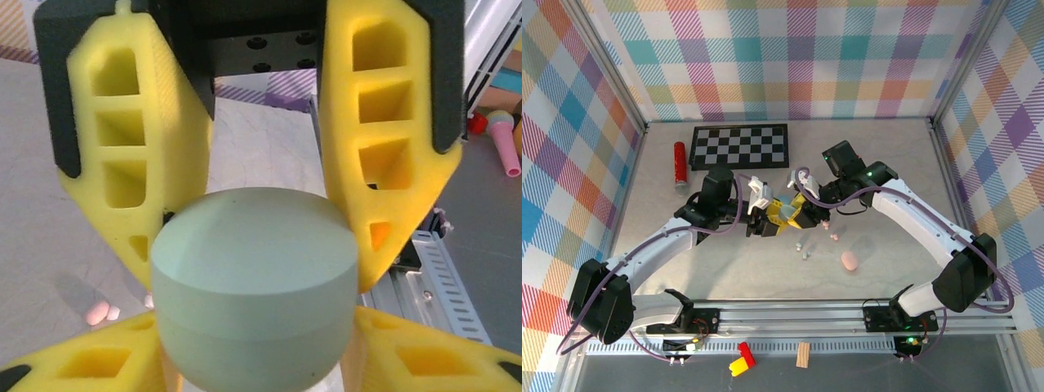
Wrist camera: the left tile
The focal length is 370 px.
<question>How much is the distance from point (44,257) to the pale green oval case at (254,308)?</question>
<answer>Approximately 34.9 cm.</answer>
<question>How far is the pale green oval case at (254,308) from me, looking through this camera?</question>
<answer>Approximately 6.4 cm.</answer>
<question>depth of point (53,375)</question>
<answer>Approximately 6.2 cm.</answer>
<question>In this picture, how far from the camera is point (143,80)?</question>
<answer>Approximately 7.6 cm.</answer>
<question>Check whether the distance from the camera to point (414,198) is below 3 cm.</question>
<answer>Nope.</answer>
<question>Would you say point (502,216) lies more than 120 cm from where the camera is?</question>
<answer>Nope.</answer>
